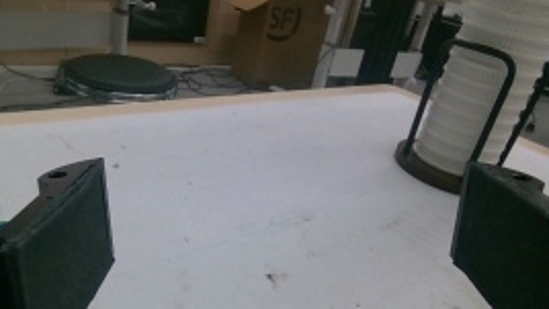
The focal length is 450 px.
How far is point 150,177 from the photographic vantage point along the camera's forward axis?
0.334 m

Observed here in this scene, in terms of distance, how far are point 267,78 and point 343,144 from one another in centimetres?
242.7

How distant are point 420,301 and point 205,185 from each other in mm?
171

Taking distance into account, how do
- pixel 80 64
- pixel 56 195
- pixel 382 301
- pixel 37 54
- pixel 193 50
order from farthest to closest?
pixel 193 50
pixel 37 54
pixel 80 64
pixel 382 301
pixel 56 195

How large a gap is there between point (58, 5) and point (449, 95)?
2078 millimetres

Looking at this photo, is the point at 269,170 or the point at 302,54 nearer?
the point at 269,170

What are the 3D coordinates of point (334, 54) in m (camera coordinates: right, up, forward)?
(0.319, 0.537, 2.458)

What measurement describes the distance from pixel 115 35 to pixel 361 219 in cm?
191.0

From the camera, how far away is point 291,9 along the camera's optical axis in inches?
107.17

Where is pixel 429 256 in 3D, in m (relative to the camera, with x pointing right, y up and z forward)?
(0.108, -0.072, 0.317)

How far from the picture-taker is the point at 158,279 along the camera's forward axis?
9.32 inches

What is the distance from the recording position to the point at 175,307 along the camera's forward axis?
0.221 m

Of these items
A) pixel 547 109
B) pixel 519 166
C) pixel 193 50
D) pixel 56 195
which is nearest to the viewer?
pixel 56 195

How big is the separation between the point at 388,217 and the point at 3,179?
28.4 centimetres

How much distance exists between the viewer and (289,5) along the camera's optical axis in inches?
106.49

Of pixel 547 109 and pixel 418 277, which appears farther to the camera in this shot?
pixel 547 109

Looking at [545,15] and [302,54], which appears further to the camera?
[302,54]

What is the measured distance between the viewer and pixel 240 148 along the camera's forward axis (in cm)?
41.6

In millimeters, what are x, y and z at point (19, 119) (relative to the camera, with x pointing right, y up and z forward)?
(-223, 31, 374)

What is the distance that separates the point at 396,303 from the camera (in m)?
0.262

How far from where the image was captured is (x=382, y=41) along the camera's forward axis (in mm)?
1550

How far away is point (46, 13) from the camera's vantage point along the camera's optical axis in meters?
1.748

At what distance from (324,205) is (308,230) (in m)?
0.042
